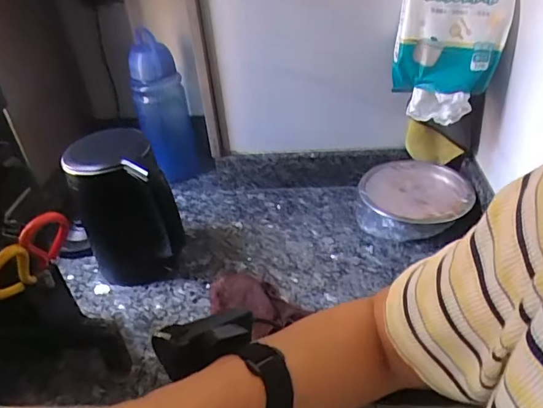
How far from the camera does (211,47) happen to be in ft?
2.74

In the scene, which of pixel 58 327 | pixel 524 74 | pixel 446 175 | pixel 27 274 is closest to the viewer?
pixel 27 274

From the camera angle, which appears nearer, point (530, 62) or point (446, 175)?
point (530, 62)

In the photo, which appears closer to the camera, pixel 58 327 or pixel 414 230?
pixel 58 327

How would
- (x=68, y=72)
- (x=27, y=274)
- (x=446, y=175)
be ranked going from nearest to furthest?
(x=27, y=274) → (x=446, y=175) → (x=68, y=72)

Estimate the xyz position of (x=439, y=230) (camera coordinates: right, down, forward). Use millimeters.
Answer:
(277, 44, 768)

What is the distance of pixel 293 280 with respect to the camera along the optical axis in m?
0.76

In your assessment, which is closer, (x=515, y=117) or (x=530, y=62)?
(x=530, y=62)

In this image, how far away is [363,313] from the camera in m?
0.38

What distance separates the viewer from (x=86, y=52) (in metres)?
0.98

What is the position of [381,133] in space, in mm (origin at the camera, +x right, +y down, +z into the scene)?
(249, -159, 1051)

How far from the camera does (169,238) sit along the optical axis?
696 millimetres

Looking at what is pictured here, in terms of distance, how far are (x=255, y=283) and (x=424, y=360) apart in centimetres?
41.0

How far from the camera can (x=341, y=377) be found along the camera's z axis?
0.36 metres

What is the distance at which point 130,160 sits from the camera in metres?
0.66

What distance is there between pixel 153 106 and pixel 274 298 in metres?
0.46

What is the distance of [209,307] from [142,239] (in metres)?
0.15

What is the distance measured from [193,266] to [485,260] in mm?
602

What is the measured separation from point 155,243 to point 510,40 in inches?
23.27

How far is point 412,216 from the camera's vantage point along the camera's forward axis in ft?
2.50

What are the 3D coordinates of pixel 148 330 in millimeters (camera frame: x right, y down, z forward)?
(-185, 190, 699)

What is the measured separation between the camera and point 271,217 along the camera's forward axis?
2.916 feet

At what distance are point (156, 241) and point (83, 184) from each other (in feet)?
0.45
